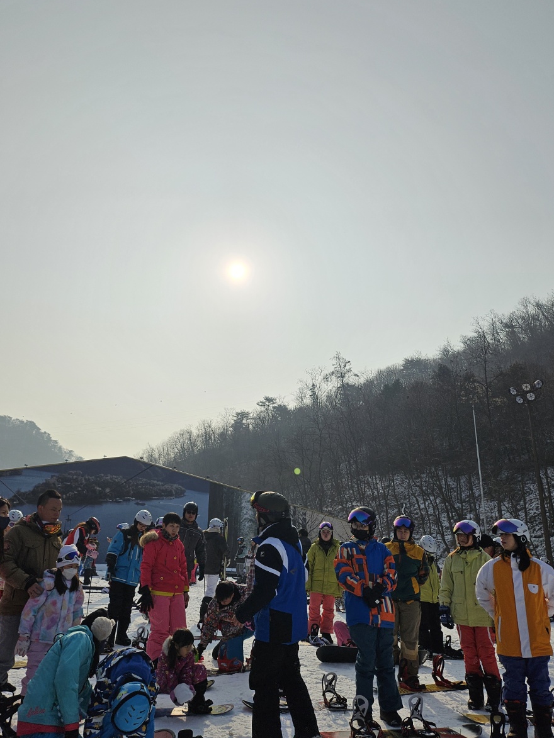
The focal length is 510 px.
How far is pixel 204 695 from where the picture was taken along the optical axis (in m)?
5.35

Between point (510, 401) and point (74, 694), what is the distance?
37.4 meters

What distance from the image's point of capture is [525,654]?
13.5ft

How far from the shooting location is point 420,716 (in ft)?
14.2

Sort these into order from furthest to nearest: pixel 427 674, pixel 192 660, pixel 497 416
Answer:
pixel 497 416, pixel 427 674, pixel 192 660

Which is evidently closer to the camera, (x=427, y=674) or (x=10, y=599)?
(x=10, y=599)

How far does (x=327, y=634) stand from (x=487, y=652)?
387 cm

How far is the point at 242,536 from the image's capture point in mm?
29677

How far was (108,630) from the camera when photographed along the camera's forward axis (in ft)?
11.5

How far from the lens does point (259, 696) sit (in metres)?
3.55

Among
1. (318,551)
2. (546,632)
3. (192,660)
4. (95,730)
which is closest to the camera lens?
(95,730)

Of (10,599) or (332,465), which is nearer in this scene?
(10,599)

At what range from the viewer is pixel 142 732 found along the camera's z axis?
324cm

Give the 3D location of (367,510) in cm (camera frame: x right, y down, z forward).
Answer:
(86, 134, 474)

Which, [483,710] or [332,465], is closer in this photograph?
[483,710]

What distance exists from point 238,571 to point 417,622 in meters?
18.3

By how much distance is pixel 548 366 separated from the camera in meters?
42.5

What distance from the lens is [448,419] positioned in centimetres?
4009

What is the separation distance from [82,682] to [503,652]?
3.34m

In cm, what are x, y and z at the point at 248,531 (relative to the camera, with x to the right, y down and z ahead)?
(-172, 981, 3003)

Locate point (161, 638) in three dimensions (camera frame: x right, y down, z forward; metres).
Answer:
(-1.43, 3.35, 6.17)

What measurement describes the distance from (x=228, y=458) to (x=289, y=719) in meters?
55.3

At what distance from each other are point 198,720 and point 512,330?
52.5 meters
